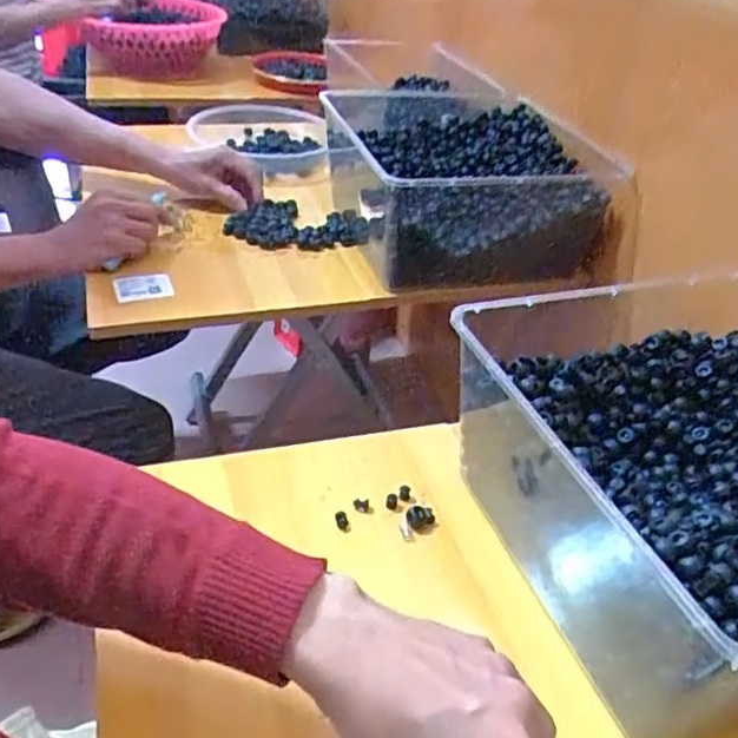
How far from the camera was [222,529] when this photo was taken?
0.344 metres

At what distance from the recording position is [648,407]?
0.565 metres

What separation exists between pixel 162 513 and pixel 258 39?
5.413 feet

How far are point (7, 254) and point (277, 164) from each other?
16.94 inches

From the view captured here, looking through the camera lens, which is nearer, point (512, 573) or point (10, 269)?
point (512, 573)

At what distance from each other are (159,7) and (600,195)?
1111 mm

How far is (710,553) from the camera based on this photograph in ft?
1.359

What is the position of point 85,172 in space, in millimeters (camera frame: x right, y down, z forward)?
(-393, -272, 984)

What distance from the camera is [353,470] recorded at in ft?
1.861

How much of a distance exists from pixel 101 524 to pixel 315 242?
618mm

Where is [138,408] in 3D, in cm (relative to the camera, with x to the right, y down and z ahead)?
(-30.5, 5.2, 93.8)

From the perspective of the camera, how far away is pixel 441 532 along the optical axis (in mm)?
534

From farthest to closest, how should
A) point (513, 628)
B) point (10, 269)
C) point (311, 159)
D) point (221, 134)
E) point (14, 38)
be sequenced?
point (14, 38) > point (221, 134) > point (311, 159) > point (10, 269) > point (513, 628)

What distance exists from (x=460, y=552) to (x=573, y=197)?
0.485 meters

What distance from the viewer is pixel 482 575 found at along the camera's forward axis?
19.85 inches

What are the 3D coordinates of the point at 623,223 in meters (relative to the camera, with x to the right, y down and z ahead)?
(0.300, -0.172, 0.838)

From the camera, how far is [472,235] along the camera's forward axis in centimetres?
84.2

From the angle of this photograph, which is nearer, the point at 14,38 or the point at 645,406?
the point at 645,406

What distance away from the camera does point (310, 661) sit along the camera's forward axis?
31.0cm

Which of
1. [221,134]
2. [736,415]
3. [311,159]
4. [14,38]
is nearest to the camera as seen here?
[736,415]

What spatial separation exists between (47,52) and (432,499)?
1.557 metres

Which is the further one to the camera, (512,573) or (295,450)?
(295,450)

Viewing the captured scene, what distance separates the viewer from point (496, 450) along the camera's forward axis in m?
0.586
